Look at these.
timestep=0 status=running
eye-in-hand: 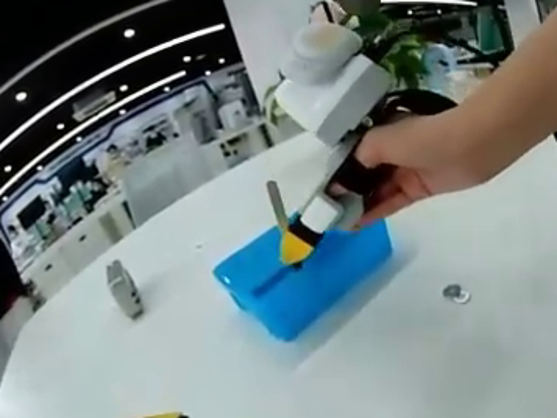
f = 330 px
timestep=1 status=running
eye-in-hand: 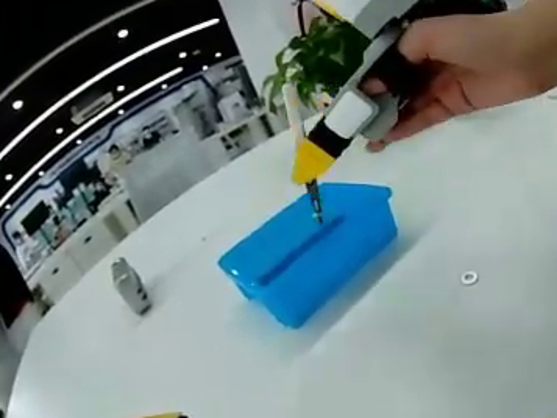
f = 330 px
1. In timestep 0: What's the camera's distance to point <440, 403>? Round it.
~17 centimetres
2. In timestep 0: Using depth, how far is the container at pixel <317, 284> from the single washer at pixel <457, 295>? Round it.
~13 centimetres
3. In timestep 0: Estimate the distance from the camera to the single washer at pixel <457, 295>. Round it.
~24 centimetres
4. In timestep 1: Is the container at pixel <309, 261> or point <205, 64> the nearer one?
the container at pixel <309, 261>
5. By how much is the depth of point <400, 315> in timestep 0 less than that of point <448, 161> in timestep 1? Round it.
19 centimetres
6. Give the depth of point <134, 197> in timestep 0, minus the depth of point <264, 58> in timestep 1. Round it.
-176 centimetres
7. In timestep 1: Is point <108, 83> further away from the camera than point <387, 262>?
yes
